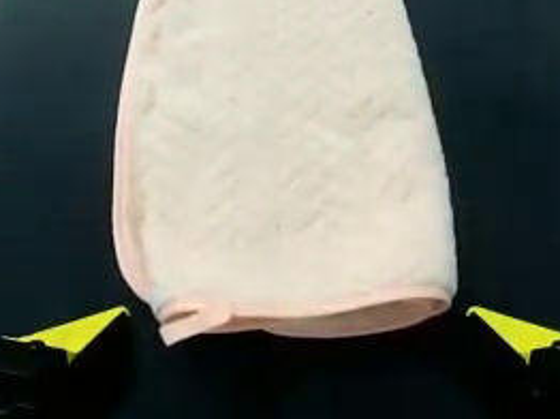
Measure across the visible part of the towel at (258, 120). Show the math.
True size ≈ 21.3 cm
Opposite edges: (115, 132), (432, 107)
Size in pixels = sqrt((432 - 115)^2 + (132 - 107)^2) = 318 px
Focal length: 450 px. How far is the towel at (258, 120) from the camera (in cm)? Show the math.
Depth = focal length * true size / size in pixels = 450 * 21.3 / 318 = 30.1 cm
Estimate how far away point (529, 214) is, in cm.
27.2
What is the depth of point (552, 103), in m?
0.309
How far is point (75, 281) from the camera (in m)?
0.256
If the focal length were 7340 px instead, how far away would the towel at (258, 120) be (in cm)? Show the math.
Depth = focal length * true size / size in pixels = 7340 * 21.3 / 318 = 491.6 cm
